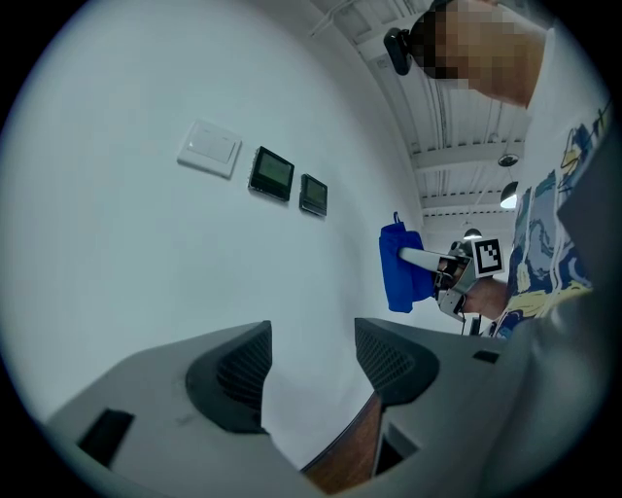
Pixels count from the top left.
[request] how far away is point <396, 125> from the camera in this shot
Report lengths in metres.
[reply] 1.131 m, roughly.
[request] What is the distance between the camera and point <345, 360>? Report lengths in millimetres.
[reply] I'd estimate 436 mm.
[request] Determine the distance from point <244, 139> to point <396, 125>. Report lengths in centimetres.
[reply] 172.3 cm or so.
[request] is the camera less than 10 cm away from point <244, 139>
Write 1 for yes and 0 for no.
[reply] 0
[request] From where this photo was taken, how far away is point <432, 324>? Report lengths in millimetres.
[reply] It's about 1500 mm away.
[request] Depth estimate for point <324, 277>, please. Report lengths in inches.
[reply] I'd say 14.4 in.
